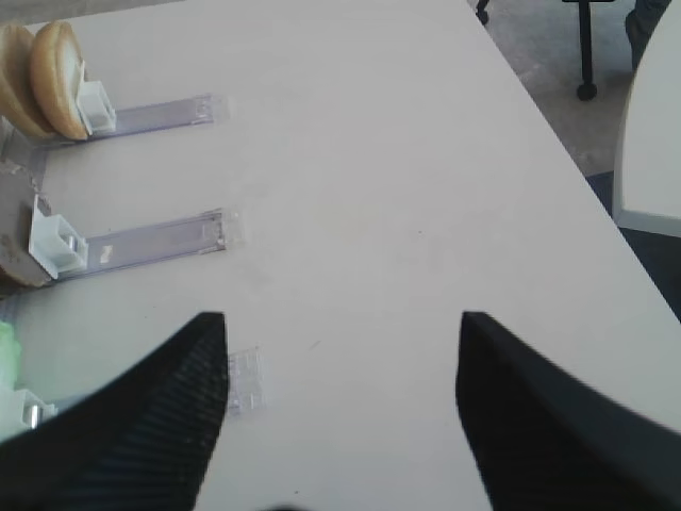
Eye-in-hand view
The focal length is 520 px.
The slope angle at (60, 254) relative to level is 87°.
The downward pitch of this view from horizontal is 54°.
